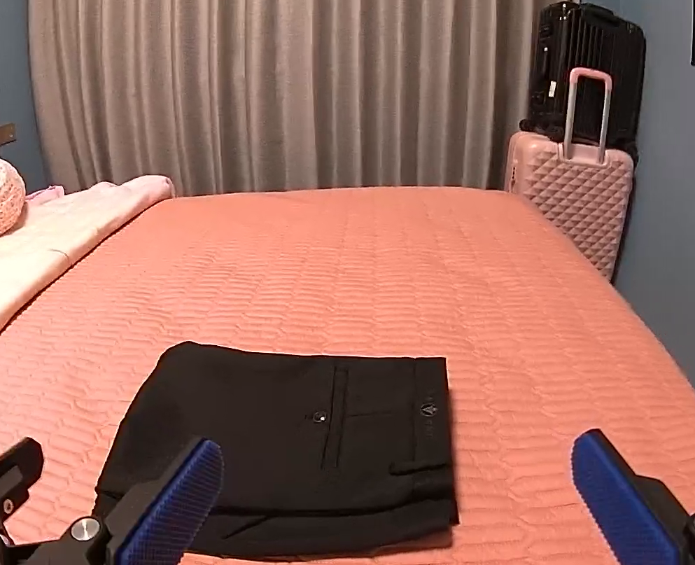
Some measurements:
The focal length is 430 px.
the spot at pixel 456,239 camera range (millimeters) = 856
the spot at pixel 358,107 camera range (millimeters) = 1472
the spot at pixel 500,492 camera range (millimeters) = 334
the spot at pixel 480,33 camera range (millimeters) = 1304
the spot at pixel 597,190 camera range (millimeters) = 1199
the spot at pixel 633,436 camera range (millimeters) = 365
